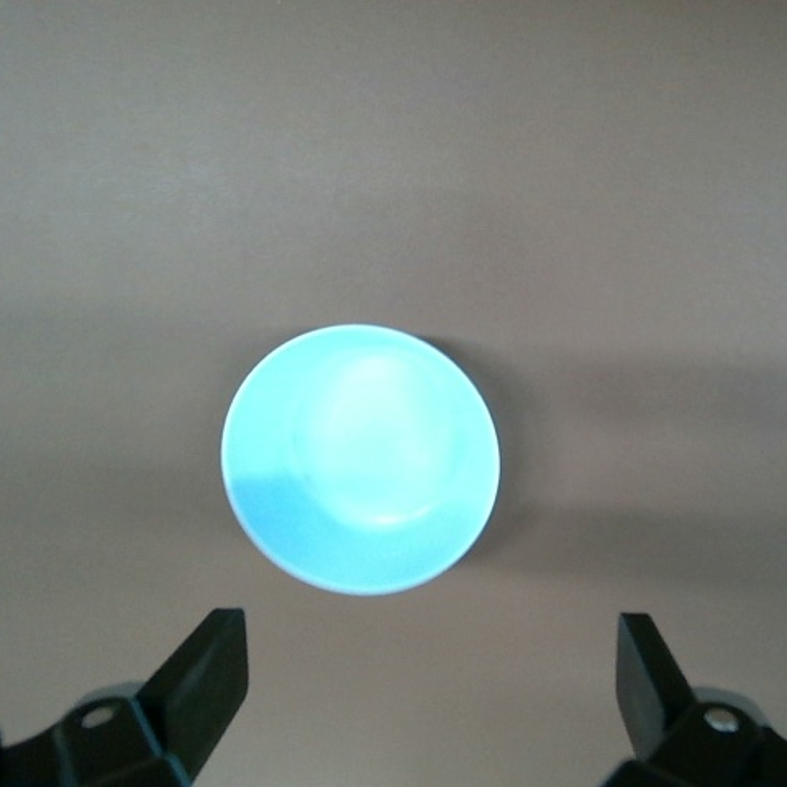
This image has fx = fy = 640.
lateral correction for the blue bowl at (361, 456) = Left
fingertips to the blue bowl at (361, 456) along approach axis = 0.15 metres
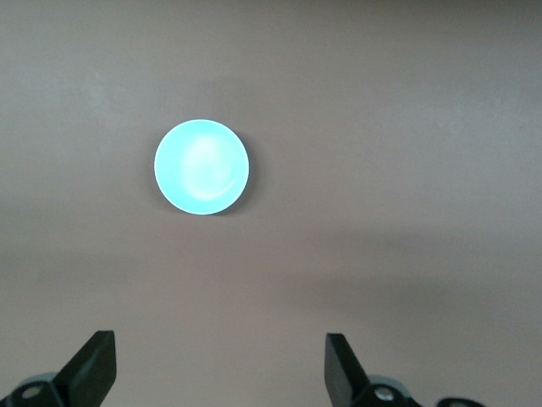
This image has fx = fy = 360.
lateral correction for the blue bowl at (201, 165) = Left
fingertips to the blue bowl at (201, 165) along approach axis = 0.34 metres
